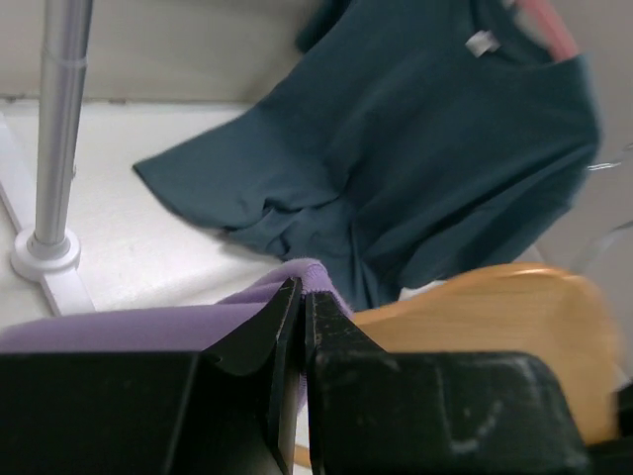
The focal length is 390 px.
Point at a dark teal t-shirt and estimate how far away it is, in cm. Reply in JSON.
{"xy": [407, 160], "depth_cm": 55.8}
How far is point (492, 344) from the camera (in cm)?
17.7
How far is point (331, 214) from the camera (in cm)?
63.3
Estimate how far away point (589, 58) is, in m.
0.56
